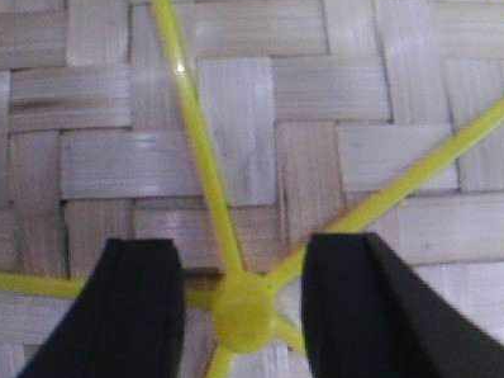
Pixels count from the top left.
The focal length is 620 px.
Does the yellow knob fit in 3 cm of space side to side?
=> yep
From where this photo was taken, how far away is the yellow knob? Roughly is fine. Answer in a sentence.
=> It's 14 cm away.
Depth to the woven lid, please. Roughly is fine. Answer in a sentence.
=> The camera is 15 cm from the woven lid.
